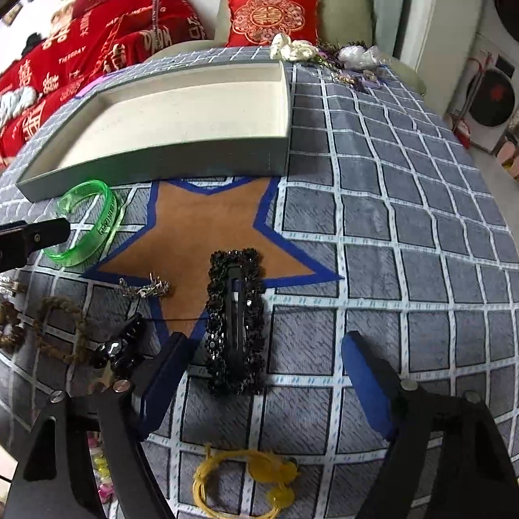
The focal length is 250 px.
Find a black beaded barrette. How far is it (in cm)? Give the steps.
Pixel: (236, 285)
Edges: (207, 321), (263, 322)
Size in the image = sqrt((263 - 207)^2 + (322 - 321)^2) = 56 px
True size ≈ 2.8 cm
Depth = focal length * true size / size in the image = 250 * 2.8 / 56 = 12.5 cm
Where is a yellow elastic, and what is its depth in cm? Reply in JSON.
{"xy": [267, 467], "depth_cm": 8.9}
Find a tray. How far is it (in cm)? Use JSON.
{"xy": [205, 119], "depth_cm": 20.7}
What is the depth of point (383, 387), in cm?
7.0
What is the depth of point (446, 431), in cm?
5.4
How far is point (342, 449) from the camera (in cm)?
9.6
